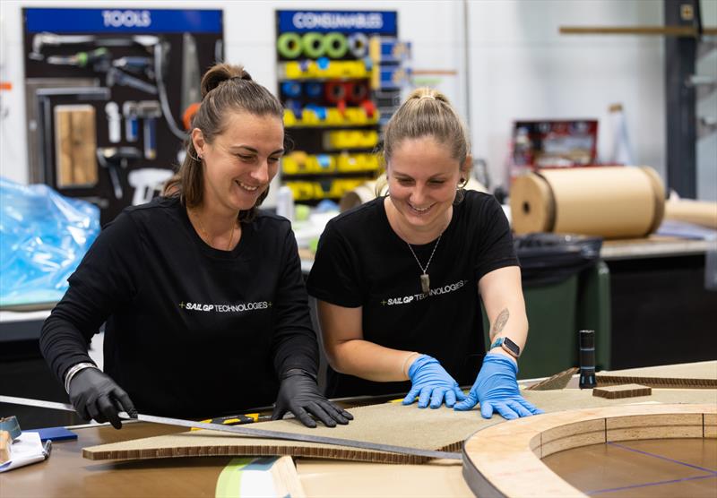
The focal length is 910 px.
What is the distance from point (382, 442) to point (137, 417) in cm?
45

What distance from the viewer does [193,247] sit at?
6.32ft

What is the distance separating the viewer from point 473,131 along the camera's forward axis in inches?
265

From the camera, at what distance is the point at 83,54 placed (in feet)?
18.5

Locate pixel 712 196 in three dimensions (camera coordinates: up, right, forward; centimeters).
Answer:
(39, 263, 678)

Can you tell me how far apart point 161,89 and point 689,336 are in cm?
353

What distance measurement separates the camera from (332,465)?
61.7 inches

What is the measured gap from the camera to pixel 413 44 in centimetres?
654

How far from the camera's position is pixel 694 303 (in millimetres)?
4477

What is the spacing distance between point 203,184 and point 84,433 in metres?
0.57

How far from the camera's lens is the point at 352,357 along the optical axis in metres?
2.03

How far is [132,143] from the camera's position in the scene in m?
5.83

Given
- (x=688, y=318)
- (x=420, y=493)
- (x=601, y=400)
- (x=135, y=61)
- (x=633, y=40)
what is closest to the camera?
(x=420, y=493)

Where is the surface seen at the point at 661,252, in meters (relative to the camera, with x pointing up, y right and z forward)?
(-0.02, 1.47, 4.40)

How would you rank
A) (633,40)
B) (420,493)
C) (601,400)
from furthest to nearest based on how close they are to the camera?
(633,40) → (601,400) → (420,493)

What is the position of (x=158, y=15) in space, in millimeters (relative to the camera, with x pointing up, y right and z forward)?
(1496, -1284, 5840)

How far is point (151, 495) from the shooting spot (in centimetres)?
143

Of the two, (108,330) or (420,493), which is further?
(108,330)

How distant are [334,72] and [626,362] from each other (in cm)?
283

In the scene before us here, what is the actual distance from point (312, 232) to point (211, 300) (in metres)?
2.57

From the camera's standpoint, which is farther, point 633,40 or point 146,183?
point 633,40

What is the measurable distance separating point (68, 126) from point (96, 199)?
48cm
